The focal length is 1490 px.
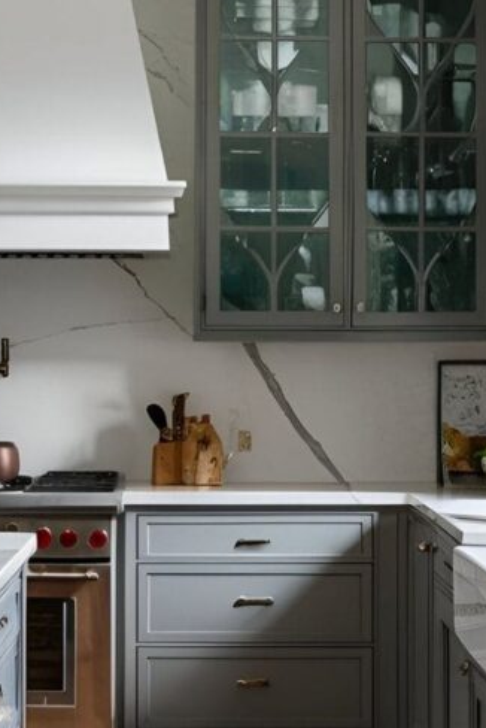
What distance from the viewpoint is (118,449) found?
5.19m

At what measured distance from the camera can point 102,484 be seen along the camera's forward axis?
15.4 ft

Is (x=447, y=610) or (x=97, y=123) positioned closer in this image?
(x=447, y=610)

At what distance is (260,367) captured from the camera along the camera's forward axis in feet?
17.1

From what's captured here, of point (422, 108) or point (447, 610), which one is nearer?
point (447, 610)

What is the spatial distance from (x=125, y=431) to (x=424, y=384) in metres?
1.06

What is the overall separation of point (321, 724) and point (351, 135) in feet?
6.18

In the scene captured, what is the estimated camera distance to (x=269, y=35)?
4.87 meters

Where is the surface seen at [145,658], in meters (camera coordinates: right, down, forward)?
(-0.30, 0.92, 4.65)

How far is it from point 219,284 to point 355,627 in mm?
1180

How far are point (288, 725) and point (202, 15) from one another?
229cm

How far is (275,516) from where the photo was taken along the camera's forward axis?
4650mm

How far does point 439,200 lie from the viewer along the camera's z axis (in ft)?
15.9

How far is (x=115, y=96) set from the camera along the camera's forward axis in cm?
472

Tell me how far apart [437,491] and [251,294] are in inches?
34.5

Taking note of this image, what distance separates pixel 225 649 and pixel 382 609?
50 centimetres

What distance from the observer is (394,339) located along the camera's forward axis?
487 centimetres

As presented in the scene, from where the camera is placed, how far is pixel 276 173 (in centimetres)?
485

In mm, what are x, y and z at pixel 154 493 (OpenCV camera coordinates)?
(-279, 406, 4683)

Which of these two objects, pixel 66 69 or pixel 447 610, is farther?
pixel 66 69

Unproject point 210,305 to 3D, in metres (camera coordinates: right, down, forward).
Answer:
(-0.10, -0.19, 4.84)
